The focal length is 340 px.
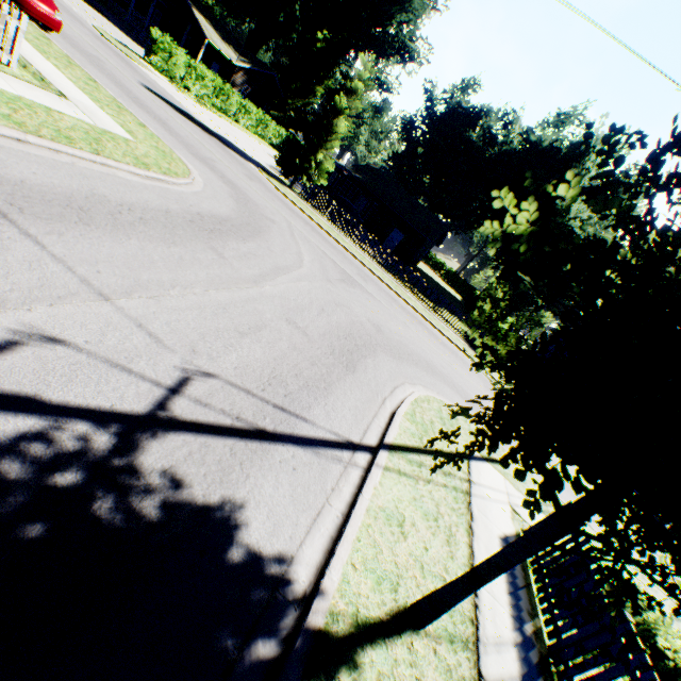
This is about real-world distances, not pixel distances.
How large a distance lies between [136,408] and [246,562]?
199cm

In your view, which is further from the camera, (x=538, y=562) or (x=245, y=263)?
(x=245, y=263)

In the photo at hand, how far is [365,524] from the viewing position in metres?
4.48

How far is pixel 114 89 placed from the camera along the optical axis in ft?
45.2

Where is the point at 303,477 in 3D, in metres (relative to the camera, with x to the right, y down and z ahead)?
(-0.49, 1.84, 4.57)

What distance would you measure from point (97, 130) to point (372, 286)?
38.1 ft

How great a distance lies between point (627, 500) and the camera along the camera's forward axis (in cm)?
278

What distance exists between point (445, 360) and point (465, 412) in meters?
11.2

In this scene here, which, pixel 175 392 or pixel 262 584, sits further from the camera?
pixel 175 392

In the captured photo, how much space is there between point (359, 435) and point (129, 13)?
5190cm

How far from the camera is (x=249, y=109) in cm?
3541

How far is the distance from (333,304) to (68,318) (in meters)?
7.40

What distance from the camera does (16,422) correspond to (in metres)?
2.94

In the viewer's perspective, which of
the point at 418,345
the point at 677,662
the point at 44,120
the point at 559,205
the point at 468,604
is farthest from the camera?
the point at 559,205

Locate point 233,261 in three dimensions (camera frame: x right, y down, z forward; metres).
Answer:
(-2.65, -1.96, 8.44)

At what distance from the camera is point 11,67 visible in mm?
8617

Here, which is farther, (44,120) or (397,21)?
(397,21)

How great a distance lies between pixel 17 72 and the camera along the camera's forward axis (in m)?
8.74

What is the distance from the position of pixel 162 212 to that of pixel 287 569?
7878 millimetres

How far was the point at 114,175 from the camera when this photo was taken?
25.8 feet

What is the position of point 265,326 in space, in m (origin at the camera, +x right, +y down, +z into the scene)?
(-1.54, -0.29, 6.99)

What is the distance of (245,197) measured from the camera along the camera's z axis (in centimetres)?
1402

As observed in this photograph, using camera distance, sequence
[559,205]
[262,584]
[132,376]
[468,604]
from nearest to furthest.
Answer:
[262,584] → [132,376] → [468,604] → [559,205]
